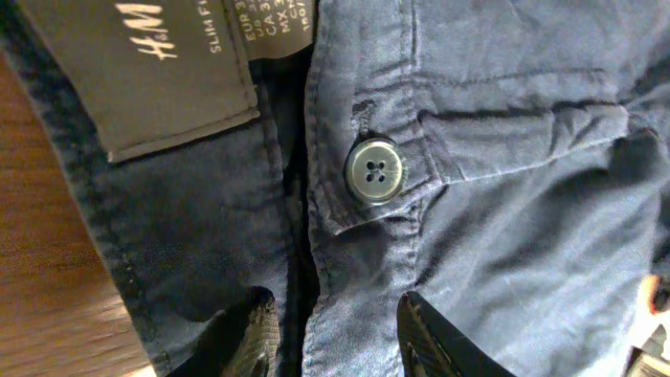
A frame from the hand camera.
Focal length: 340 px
The camera is separated from the spot at column 265, row 272 by 9.3 centimeters.
A straight line from the spot at column 121, row 358 to the spot at column 265, row 272 would be 3.8 centimeters long.
The straight-line distance between the spot at column 75, row 359 and the spot at column 228, row 59 is 7.4 centimeters.
